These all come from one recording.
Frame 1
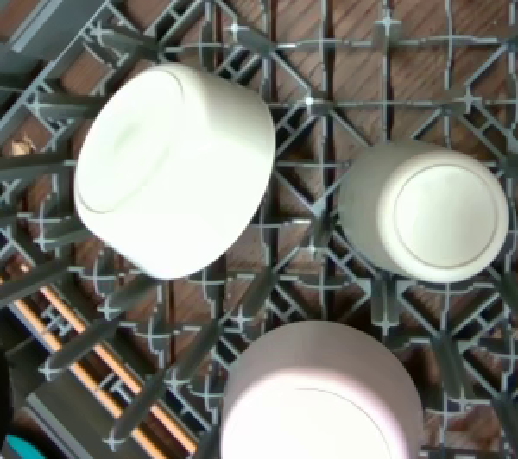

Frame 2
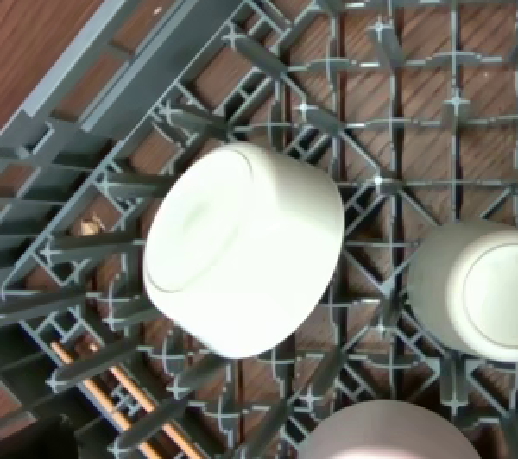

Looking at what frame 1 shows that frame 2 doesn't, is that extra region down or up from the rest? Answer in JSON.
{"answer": "down"}
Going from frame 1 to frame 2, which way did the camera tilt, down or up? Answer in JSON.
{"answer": "up"}
